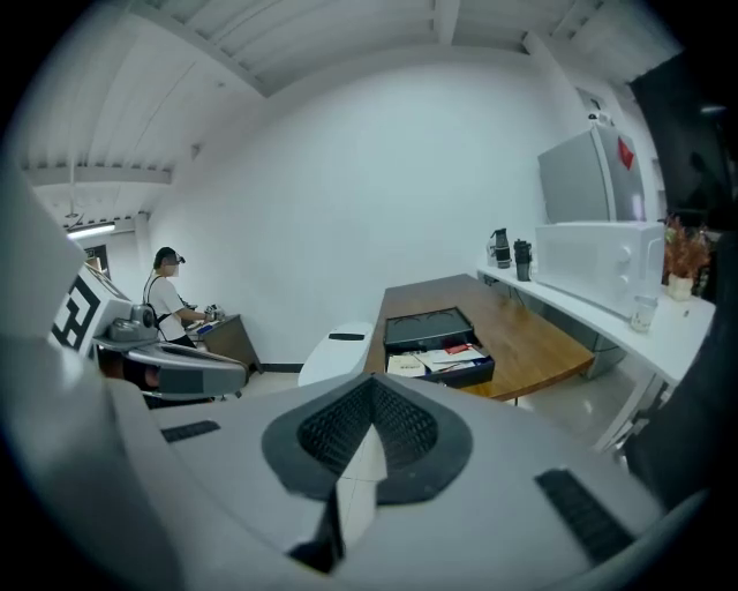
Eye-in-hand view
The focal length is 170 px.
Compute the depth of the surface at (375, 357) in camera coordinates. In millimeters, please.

503 mm

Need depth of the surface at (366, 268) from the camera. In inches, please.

48.5 in

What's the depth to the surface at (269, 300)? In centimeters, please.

145.8 cm

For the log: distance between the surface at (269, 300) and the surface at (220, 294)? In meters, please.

0.754 m

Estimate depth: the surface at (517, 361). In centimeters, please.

32.2 cm

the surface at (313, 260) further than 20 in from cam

yes

